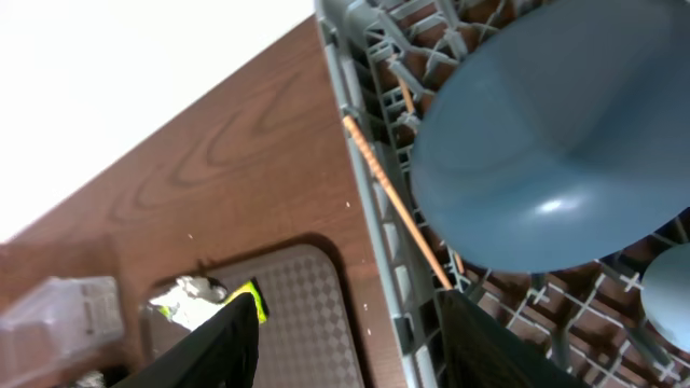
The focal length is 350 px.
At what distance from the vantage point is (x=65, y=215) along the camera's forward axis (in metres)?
0.77

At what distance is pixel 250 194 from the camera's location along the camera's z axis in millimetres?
507

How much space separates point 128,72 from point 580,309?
58.2cm

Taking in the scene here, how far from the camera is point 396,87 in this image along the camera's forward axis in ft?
1.28

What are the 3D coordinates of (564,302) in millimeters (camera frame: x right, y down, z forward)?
(200, 99, 311)

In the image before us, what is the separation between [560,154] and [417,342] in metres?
0.19

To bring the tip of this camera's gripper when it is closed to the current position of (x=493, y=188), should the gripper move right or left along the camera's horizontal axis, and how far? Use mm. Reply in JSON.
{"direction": "right", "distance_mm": 86}

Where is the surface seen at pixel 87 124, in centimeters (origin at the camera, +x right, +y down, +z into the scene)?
(-40.3, -10.8, 55.0)

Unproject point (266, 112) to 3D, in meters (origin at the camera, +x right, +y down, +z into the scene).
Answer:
(-0.107, -0.114, 0.499)

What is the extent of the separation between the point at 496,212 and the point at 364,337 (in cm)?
27.0

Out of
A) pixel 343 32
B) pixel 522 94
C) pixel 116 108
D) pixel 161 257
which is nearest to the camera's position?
pixel 522 94

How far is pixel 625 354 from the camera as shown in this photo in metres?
0.28

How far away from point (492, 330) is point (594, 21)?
0.20 m

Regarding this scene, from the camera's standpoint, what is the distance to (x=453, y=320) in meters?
0.08

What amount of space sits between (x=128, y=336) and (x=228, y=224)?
320 mm

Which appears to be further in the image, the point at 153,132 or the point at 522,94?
the point at 153,132

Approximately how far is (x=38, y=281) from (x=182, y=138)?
587 mm

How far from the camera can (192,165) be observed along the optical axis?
22.52 inches

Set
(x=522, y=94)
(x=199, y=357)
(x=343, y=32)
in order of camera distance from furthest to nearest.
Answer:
(x=343, y=32) > (x=522, y=94) > (x=199, y=357)

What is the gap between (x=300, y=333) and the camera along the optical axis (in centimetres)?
44.9

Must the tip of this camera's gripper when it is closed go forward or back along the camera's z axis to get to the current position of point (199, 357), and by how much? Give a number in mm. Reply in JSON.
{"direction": "back", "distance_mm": 34}

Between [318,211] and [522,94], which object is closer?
[522,94]

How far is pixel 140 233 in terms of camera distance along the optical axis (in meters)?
0.63

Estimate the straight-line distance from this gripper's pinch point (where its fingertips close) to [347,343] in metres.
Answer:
0.35

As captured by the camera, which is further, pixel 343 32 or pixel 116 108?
pixel 116 108

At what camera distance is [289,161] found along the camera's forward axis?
47.6 cm

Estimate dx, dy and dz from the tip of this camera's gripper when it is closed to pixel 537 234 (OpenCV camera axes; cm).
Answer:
(10.7, -1.2, 9.4)
